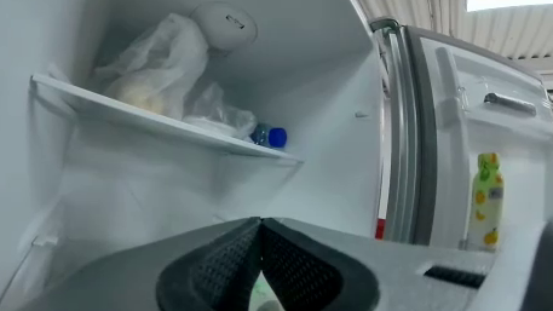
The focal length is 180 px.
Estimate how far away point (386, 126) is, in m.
0.272
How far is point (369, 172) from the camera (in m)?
0.270
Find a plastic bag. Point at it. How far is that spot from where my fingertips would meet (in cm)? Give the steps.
Where the fingertips would meet: pixel (275, 217), depth ~ 11.0 cm
Plastic bag: pixel (209, 114), depth ~ 29.5 cm
Forward = object depth - fingertip depth = 29.5 - 11.0 = 18.5 cm
Right of the fingertips ~ -9.5 cm
Down from the fingertips ~ -8.5 cm
Total distance = sqrt(forward**2 + right**2 + down**2) = sqrt(18.5**2 + (-9.5)**2 + (-8.5)**2) = 22.5 cm
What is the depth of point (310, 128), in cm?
36.2
